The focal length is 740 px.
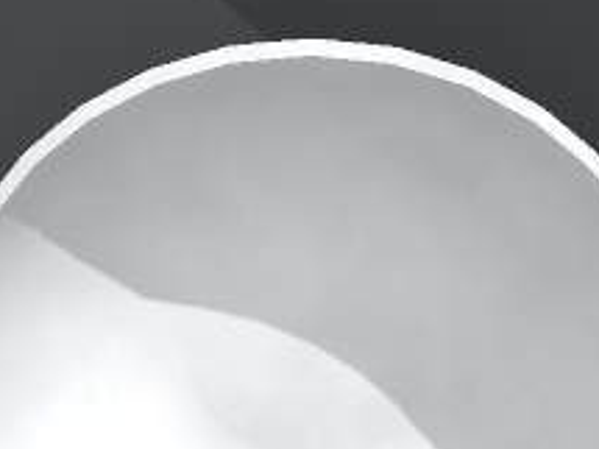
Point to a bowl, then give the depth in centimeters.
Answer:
(310, 338), 18.9 centimeters

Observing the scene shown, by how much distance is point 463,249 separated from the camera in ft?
0.582

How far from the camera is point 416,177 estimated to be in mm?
167

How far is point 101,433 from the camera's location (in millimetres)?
188

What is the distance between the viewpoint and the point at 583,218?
149 mm

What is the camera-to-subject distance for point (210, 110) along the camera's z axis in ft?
0.489

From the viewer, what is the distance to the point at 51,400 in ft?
0.584
